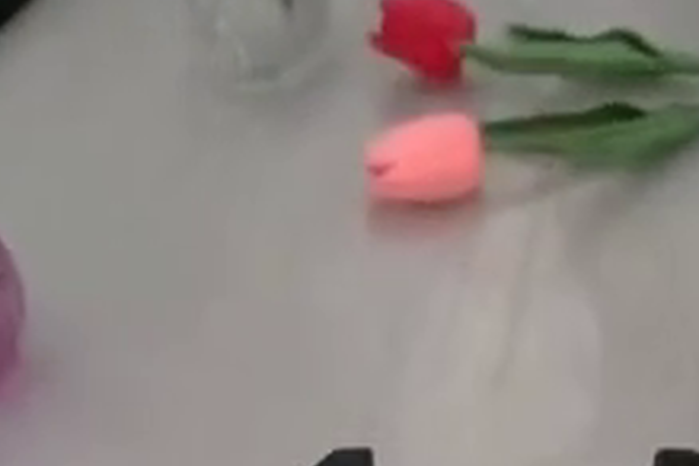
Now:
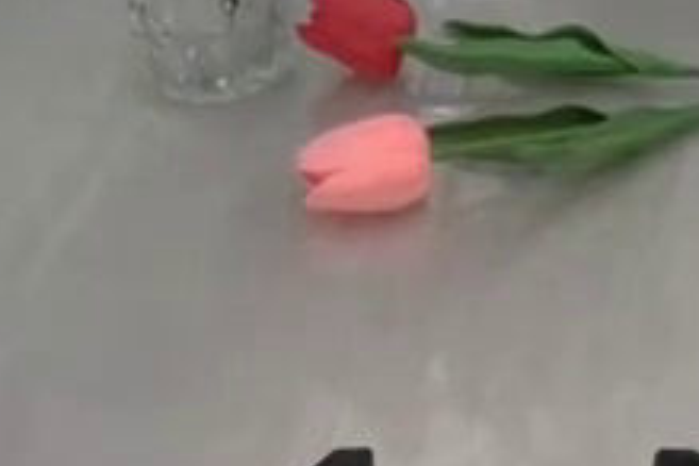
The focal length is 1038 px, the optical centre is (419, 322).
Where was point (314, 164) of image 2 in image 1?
[377, 157]
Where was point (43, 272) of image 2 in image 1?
[145, 253]
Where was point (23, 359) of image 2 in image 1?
[128, 326]
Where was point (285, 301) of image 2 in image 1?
[351, 279]
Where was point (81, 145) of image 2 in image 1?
[179, 142]
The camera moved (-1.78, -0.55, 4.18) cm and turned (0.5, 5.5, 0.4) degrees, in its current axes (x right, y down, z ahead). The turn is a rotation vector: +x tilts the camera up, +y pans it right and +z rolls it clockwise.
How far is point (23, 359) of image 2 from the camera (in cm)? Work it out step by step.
Match in image 1: (128, 326)
Lens distortion: small
With the camera's turn undone = (128, 326) rotated by (-0.5, -5.5, -0.4) degrees = (17, 338)
Disparity in y = 338 - 359 = -21 px
Pixels from centre = 338 - 322 = 16 px
Depth = (focal length * move down - pixels from centre * move ahead) / disparity = (1038 * (-0.55) - 16 * 4.18) / (-21) = (-570.9 - 66.88) / (-21) = -637.78 / (-21) = 30.4 cm
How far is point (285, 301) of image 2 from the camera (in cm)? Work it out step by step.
Match in image 1: (351, 279)
Lens distortion: small
With the camera's turn undone = (351, 279) rotated by (-0.5, -5.5, -0.4) degrees = (250, 288)
Disparity in x = 250 - 285 = -35 px
Pixels from centre = 250 - 419 = -169 px
Depth = (focal length * move right - pixels from centre * move ahead) / disparity = (1038 * (-1.78) - (-169) * 4.18) / (-35) = (-1847.64 - (-706.42)) / (-35) = -1141.22 / (-35) = 32.6 cm
